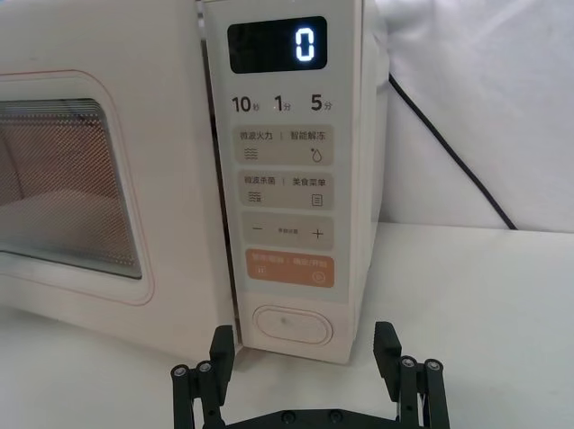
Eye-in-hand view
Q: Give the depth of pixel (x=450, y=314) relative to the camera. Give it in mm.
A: 318 mm.
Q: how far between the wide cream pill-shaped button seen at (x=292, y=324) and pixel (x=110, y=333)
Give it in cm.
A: 16.2 cm.
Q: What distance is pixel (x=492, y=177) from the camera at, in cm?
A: 44.8 cm.
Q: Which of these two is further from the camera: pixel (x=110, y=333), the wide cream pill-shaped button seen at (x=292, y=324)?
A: Pixel (x=110, y=333).
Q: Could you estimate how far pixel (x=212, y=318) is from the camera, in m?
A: 0.251 m.
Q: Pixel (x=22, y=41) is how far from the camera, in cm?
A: 22.2 cm.
